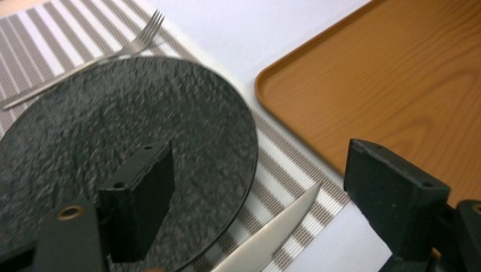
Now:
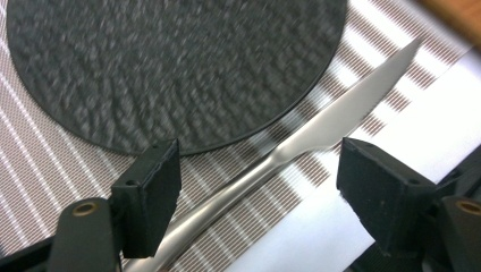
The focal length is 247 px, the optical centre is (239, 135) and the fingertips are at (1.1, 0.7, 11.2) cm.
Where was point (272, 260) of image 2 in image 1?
out of view
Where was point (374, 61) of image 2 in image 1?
[285, 201]
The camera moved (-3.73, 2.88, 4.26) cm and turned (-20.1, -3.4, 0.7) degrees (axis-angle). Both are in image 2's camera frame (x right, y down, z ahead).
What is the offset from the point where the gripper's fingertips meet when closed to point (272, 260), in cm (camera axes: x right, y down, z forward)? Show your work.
Same point in image 1: out of view, so can't triangulate
Depth by eye ≈ 13.0 cm
Right of the camera = (x - centre x) · depth / focal length = (272 - 239) · 13.0 / 247 = 1.7 cm
Down from the camera = (y - centre y) · depth / focal length = (260 - 135) · 13.0 / 247 = 6.6 cm
From the fingertips = (right, down, depth) - fingertips = (1.7, 6.6, 13.0) - (1.1, 0.7, 11.2) = (0.6, 5.9, 1.8) cm
If I closed now, would that point be between the fingertips? no
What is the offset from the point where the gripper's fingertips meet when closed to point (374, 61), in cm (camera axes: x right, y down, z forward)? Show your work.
Same point in image 1: (285, 201)
Lens distortion: small
Corrected for the turn = (285, 201) rotated by (20.1, 3.4, -0.7) degrees = (299, 112)
Shift in x = 299 - 374 = -75 px
Pixels from centre = 299 - 239 = 60 px
Depth = (focal length · move right - pixels from centre · move ahead) / shift = (247 · (-3.73) - 60 · 4.26) / (-75) = (-921.31 - 255.6) / (-75) = -1176.91 / (-75) = 15.7 cm
Right of the camera ≈ 8.7 cm
Down from the camera ≈ -4.8 cm
From the fingertips = (right, down, depth) - fingertips = (8.7, -4.8, 15.7) - (1.1, 0.7, 11.2) = (7.6, -5.5, 4.5) cm
If I closed now, would that point be between the fingertips? no
